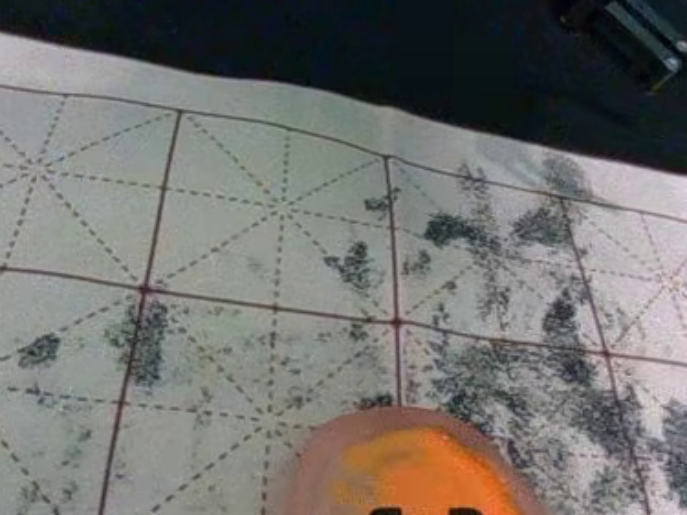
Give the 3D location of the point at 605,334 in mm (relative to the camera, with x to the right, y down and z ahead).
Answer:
(120, 35, 322)

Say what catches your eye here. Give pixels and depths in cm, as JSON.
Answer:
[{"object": "ink dish", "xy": [308, 501], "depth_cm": 22.4}]

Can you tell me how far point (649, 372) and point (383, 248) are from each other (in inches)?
5.20

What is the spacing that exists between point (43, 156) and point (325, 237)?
4.72 inches

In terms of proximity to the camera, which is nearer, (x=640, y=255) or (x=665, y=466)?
(x=665, y=466)

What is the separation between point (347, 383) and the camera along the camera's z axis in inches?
10.71

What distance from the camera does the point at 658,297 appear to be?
34.7 centimetres

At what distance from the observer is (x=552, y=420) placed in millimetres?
283

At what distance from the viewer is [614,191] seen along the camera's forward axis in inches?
15.52

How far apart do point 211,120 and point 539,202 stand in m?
0.17

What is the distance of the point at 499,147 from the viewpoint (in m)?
0.39

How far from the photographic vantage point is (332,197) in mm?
331

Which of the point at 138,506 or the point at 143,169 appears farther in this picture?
the point at 143,169

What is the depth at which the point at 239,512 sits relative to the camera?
230mm

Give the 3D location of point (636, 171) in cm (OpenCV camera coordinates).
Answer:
(17.1, -5.0, 41.3)

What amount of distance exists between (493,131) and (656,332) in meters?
0.14

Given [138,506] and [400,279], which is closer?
[138,506]

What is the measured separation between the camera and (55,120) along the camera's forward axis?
12.64 inches
